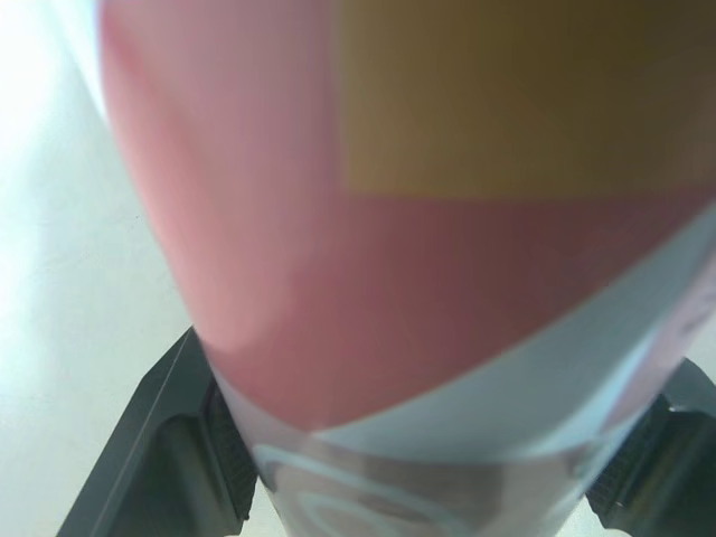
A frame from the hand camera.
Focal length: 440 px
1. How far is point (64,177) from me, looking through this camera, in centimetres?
13.4cm
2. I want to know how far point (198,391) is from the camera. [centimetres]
6.2cm
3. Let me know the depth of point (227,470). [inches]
2.6in
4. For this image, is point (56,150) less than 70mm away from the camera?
No
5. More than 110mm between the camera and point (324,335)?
No
